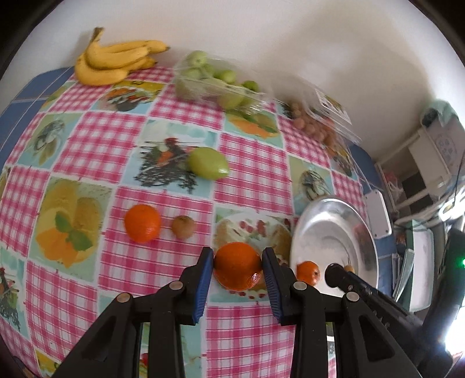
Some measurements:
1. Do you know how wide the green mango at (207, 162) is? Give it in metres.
Looks like 0.039 metres.
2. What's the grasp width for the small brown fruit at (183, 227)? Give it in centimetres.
It measures about 2.6 centimetres.
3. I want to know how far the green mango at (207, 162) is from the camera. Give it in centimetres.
About 20.7 centimetres from the camera.
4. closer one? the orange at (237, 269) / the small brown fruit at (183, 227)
The orange is nearer the lens.
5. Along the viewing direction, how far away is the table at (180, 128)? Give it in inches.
I'd estimate 9.8 inches.
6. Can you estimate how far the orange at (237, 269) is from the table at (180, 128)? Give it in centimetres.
Looks like 22.8 centimetres.
